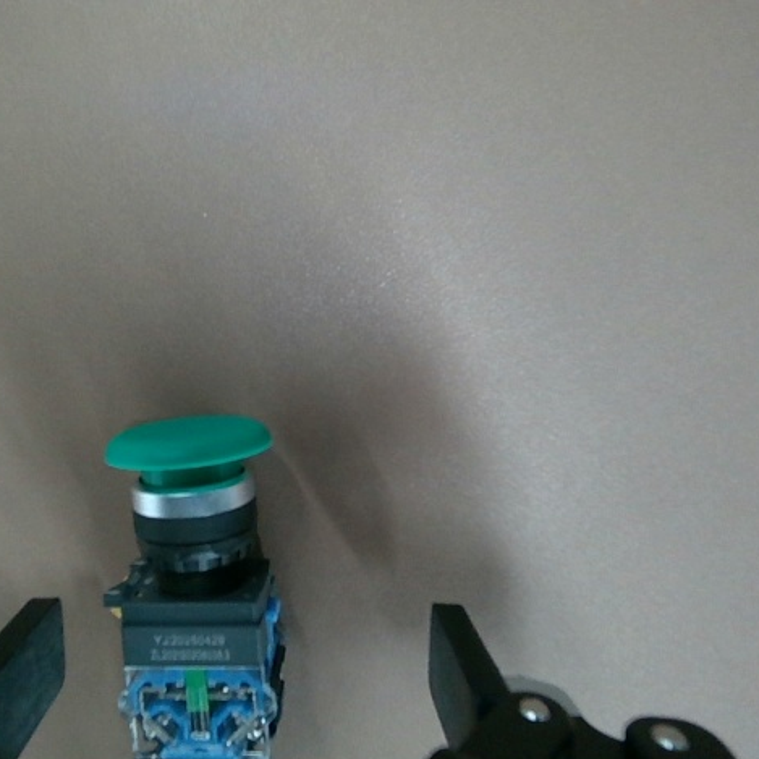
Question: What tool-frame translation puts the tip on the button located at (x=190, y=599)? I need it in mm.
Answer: 12 mm to the left, 16 mm up, 24 mm back.

